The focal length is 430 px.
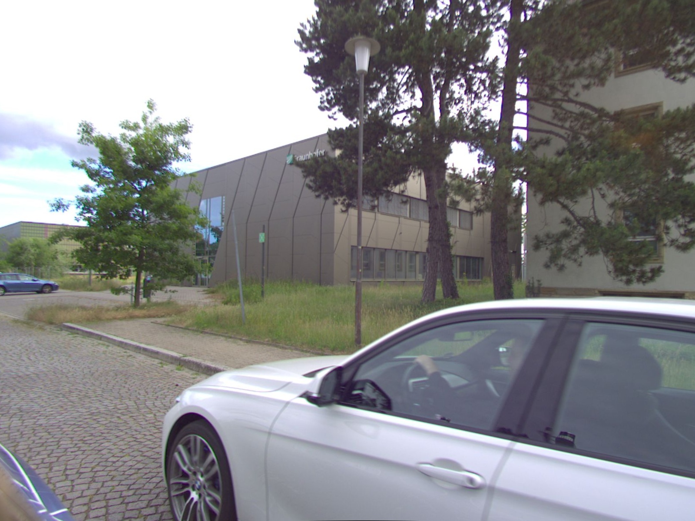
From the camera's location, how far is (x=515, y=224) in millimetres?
9542

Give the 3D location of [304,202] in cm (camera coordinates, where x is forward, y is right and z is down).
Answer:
(2847, -276, -368)

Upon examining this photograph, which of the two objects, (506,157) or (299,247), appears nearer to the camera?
(506,157)

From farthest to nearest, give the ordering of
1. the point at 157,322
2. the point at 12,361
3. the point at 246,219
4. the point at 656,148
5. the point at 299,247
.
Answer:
1. the point at 246,219
2. the point at 299,247
3. the point at 157,322
4. the point at 656,148
5. the point at 12,361

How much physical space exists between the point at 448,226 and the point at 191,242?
10155 millimetres

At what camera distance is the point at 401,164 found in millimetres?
10799

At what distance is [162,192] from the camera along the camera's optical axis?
17.6 meters

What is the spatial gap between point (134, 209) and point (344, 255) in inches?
541

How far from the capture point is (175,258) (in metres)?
17.0

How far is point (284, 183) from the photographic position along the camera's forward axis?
30107 millimetres

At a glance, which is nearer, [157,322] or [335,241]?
[157,322]

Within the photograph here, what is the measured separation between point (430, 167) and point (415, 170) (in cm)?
47

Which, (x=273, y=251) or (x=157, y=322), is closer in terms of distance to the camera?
(x=157, y=322)

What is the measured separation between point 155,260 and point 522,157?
1266 cm

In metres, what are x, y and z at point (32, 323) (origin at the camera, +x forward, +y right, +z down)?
(14.32, -10.02, 1.95)

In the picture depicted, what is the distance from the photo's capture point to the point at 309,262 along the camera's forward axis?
91.5 ft

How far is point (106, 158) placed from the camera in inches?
642

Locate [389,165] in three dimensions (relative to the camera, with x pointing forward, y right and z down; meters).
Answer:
(11.16, 1.10, -2.39)

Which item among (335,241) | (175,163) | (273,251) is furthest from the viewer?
(273,251)

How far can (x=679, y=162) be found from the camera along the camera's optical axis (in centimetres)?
1223

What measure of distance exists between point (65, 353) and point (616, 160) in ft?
42.3

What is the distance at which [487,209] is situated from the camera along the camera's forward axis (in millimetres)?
10728

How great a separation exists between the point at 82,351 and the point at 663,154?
1587cm
